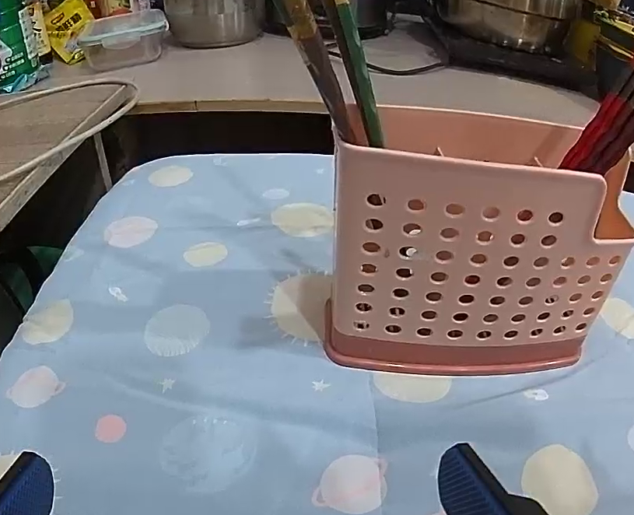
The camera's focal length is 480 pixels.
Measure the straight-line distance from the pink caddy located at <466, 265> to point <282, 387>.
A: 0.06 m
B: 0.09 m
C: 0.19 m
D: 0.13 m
D
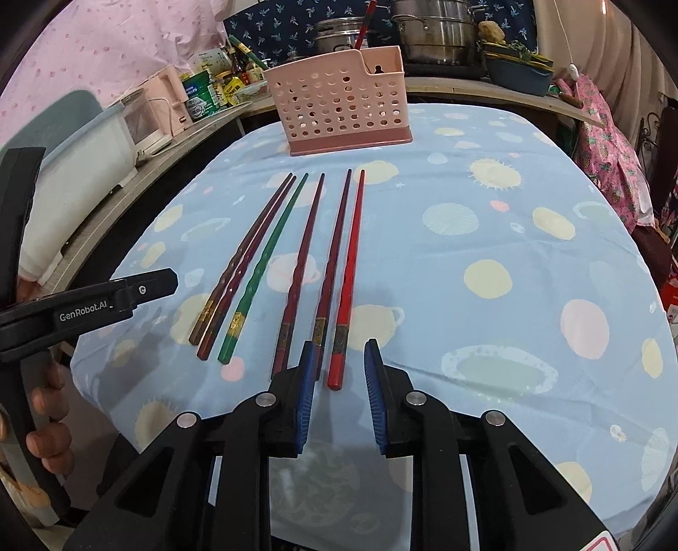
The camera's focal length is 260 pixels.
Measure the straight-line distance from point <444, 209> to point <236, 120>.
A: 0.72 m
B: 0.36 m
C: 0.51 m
A
